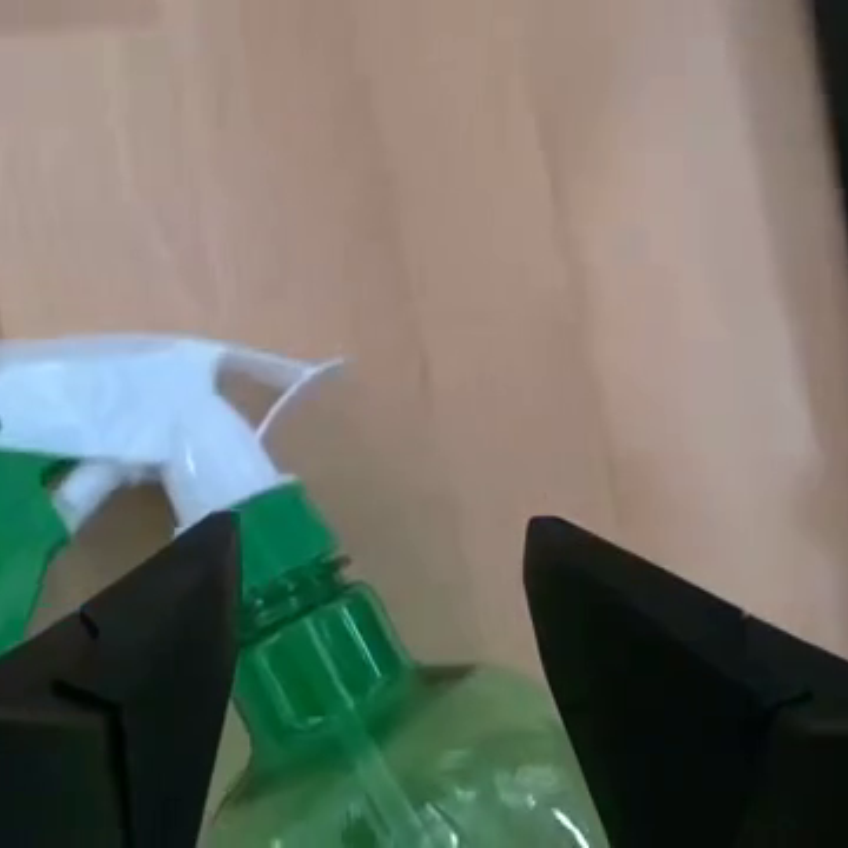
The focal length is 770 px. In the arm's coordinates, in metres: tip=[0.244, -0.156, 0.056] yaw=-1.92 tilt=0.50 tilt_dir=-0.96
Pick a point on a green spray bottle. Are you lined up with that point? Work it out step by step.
Green spray bottle: pixel (411, 752)
Spot straight below the gripper: (326, 527)
Offset right in the picture ≈ 0.013 m
Offset up in the picture ≈ -0.039 m
Picture right, in the arm's axes = (cos(yaw), sin(yaw)) = (cos(-1.92), sin(-1.92)) = (-0.342, -0.940)
Picture up, in the arm's axes = (-sin(yaw), cos(yaw)) = (0.940, -0.342)
Move = offset right * picture right + offset up * picture up = 0.013 * (-0.342, -0.940) + (-0.039) * (0.940, -0.342) = (-0.041, 0.001) m
New position = tip + move = (0.244, -0.156) + (-0.041, 0.001) = (0.203, -0.155) m
Distance to move = sqrt((-0.041)^2 + 0.001^2) = 0.041 m
Lined up (within 0.02 m)? 0.041 >= 0.02, so no
